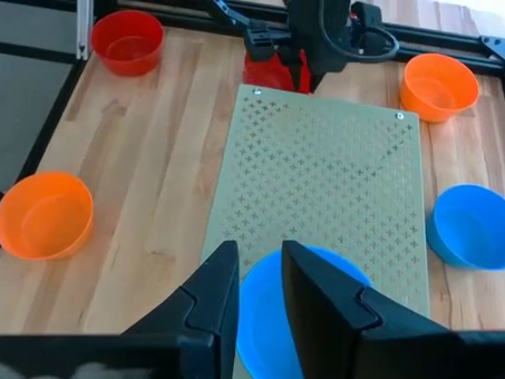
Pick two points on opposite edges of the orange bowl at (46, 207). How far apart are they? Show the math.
Actual size: about 11.2 cm
Edge pixels: (44, 173), (44, 259)
Size in the image = 259 - 173 = 86 px
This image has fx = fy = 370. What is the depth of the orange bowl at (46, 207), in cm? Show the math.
Distance = focal length * actual size / size in the image = 370 * 11.2 / 86 = 48.2 cm
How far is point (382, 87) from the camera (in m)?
0.626
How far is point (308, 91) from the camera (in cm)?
53.9
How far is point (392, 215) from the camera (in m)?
0.371
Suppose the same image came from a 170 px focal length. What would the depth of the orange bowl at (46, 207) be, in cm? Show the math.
Distance = focal length * actual size / size in the image = 170 * 11.2 / 86 = 22.1 cm
